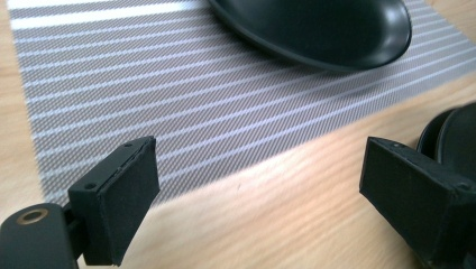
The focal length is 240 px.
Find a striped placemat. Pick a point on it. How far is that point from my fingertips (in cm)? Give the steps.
Where the fingertips would meet: pixel (258, 150), depth ≈ 11.4 cm
Striped placemat: pixel (139, 70), depth ≈ 17.4 cm
Ahead = object depth - fingertip depth = 17.4 - 11.4 = 6.0 cm
Right of the fingertips ≈ -8.0 cm
Down from the fingertips ≈ -5.4 cm
Distance = √(ahead² + right² + down²) = √(6.0² + (-8.0)² + (-5.4)²) = 11.4 cm
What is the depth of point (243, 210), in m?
0.143
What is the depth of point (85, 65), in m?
0.166
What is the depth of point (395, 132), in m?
0.200
